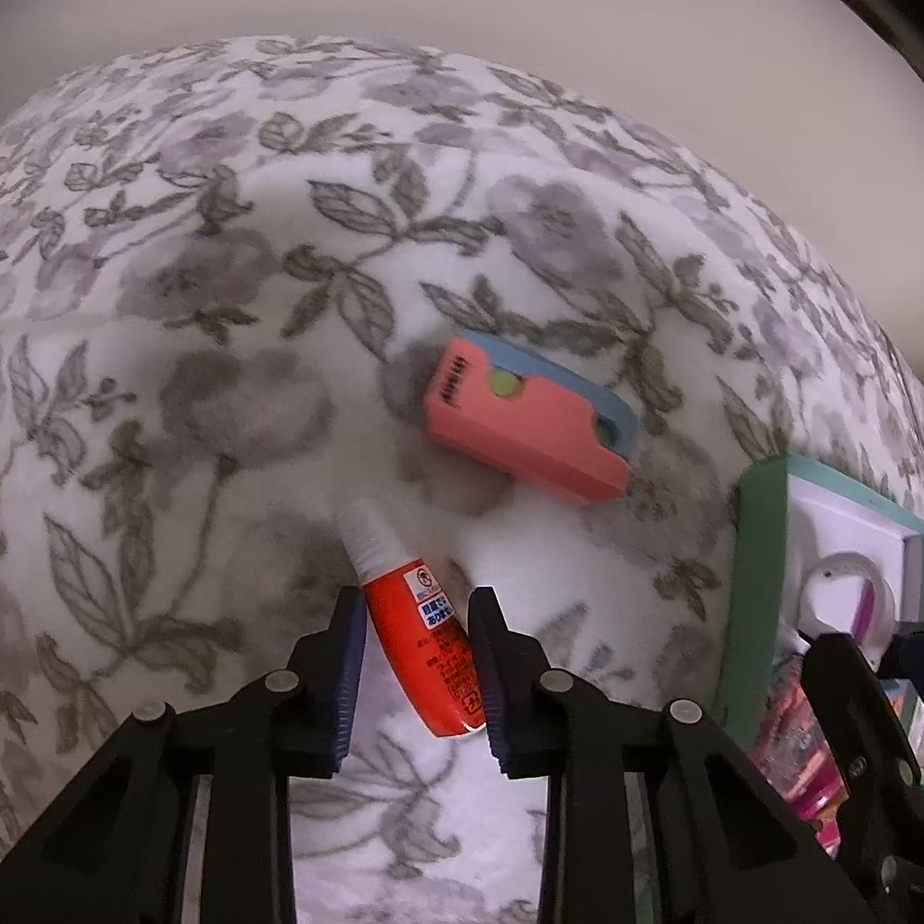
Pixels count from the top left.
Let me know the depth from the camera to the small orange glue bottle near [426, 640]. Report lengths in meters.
0.113 m.
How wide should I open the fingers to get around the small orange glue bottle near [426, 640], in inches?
0.9 in.
